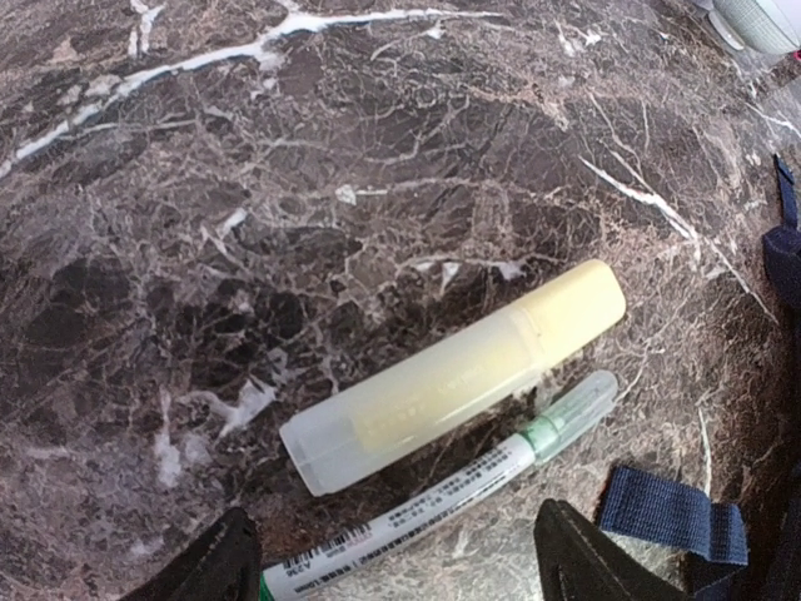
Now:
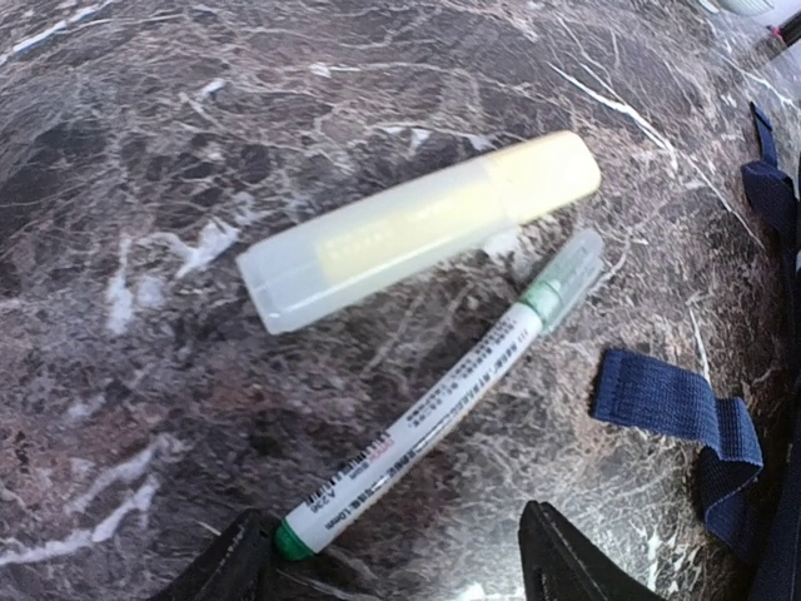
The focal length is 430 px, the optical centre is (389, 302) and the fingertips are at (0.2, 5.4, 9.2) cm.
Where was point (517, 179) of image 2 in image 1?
[545, 331]
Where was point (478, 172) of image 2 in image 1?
[509, 328]
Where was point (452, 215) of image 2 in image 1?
[481, 380]
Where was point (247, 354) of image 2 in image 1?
[292, 505]
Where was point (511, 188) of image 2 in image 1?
[540, 342]
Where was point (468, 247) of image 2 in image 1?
[495, 401]
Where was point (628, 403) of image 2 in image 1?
[630, 517]
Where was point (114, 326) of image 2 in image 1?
[165, 479]
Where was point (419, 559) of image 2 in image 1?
out of view
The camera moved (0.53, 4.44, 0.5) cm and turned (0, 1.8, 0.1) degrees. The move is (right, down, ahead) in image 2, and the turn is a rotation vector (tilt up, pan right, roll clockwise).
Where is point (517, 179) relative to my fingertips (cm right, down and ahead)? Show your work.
In image 1: (545, 331)
Lens distortion: small
Without the rotation = (545, 331) rotated by (0, -1.8, -0.1) degrees = (530, 330)
Parallax in y = 330 - 179 = 151 px
Pixels from centre = 330 - 302 = 28 px
Depth = (focal length * move down - pixels from centre * move ahead) / parallax = (430 * 4.44 - 28 * 0.5) / 151 = (1909.2 - 14) / 151 = 1895.2 / 151 = 12.6 cm
Right of the camera: about 4.0 cm
Down from the camera: about -3.8 cm
Offset = (right, down, depth) - fingertips = (4.0, -3.8, 12.6) - (0.2, 5.4, 9.2) = (3.8, -9.2, 3.4) cm
Is that point where the fingertips would close? no
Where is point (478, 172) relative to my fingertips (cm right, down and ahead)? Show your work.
In image 1: (509, 328)
Lens distortion: small
Without the rotation = (509, 328) rotated by (0, -1.8, -0.1) degrees = (495, 328)
Parallax in y = 328 - 172 = 156 px
Pixels from centre = 328 - 302 = 26 px
Depth = (focal length * move down - pixels from centre * move ahead) / parallax = (430 * 4.44 - 26 * 0.5) / 156 = (1909.2 - 13) / 156 = 1896.2 / 156 = 12.2 cm
Right of the camera: about 2.6 cm
Down from the camera: about -3.9 cm
Offset = (right, down, depth) - fingertips = (2.6, -3.9, 12.2) - (0.2, 5.4, 9.2) = (2.4, -9.3, 3.0) cm
Is that point where the fingertips would close? no
